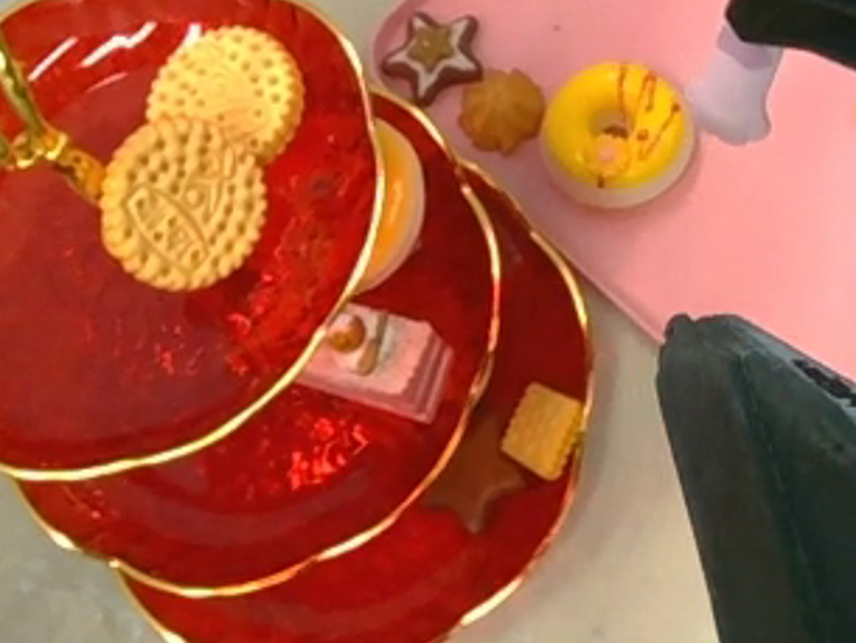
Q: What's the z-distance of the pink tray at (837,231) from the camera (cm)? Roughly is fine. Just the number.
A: 52
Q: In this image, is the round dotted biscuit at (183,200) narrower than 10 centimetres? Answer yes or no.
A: yes
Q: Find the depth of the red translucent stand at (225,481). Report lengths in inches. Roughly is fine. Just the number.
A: 17
